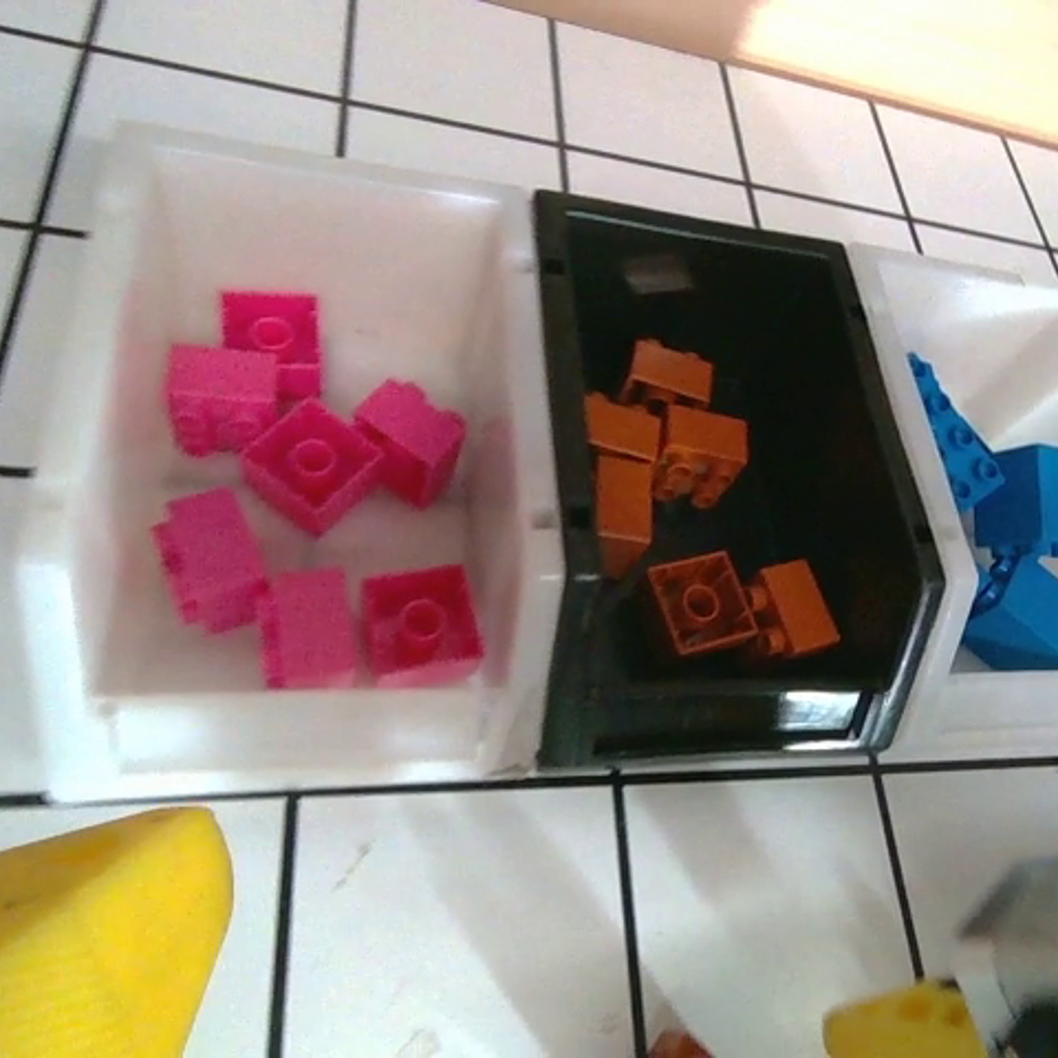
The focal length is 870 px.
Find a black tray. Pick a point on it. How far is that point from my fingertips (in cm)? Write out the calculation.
Where the fingertips would meet: pixel (654, 851), depth ≈ 9.4 cm
Black tray: pixel (713, 717), depth ≈ 26.4 cm
Ahead = object depth - fingertip depth = 26.4 - 9.4 = 17.0 cm
Right of the fingertips ≈ 2.0 cm
Down from the fingertips ≈ 2.1 cm
Distance = √(ahead² + right² + down²) = √(17.0² + 2.0² + 2.1²) = 17.2 cm
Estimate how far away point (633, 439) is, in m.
0.31
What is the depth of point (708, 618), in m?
0.30
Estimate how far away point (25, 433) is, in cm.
27.4
